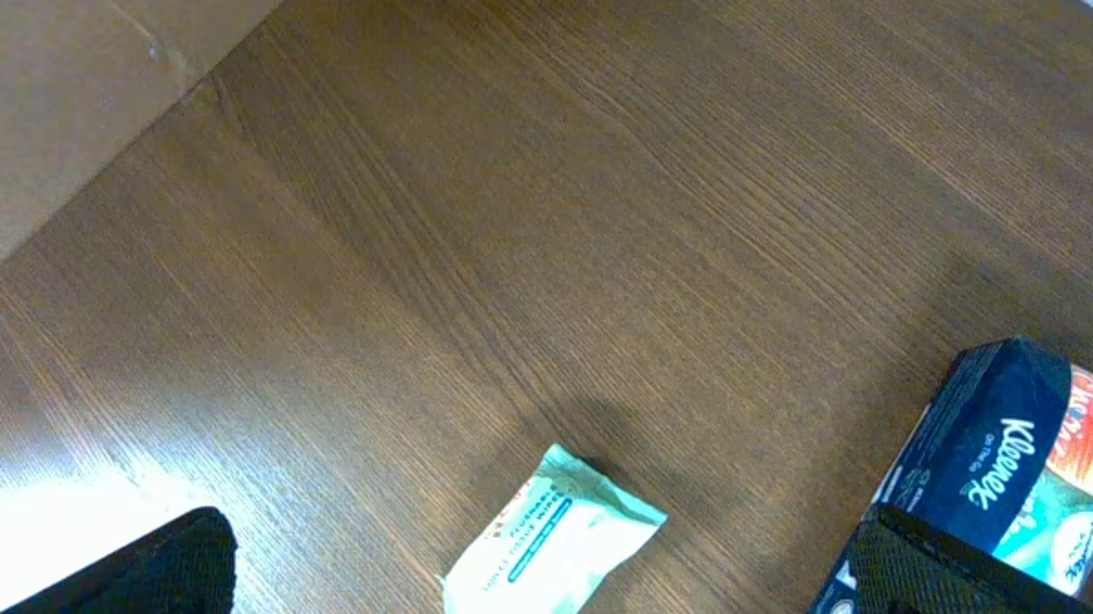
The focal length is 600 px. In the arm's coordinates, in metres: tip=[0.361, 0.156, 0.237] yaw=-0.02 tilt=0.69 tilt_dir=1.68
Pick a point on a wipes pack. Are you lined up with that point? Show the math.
Wipes pack: at (567, 530)
Going straight down, the gripper lands at: (608, 491)
Gap right in the picture ≈ -0.020 m
Gap up in the picture ≈ -0.018 m
Picture right, in the arm's axes = (cos(yaw), sin(yaw)) = (cos(-0.02), sin(-0.02)) = (1.000, -0.020)
Picture up, in the arm's axes = (-sin(yaw), cos(yaw)) = (0.020, 1.000)
Move = gap right · picture right + gap up · picture up = -0.020 · (1.000, -0.020) + (-0.018) · (0.020, 1.000) = (-0.020, -0.018) m
New position = tip + move = (0.361, 0.156) + (-0.020, -0.018) = (0.341, 0.138) m
Length of the move = √((-0.020)² + (-0.018)²) = 0.027 m
Lined up (within 0.02 m)? 0.027 ≥ 0.02, so no
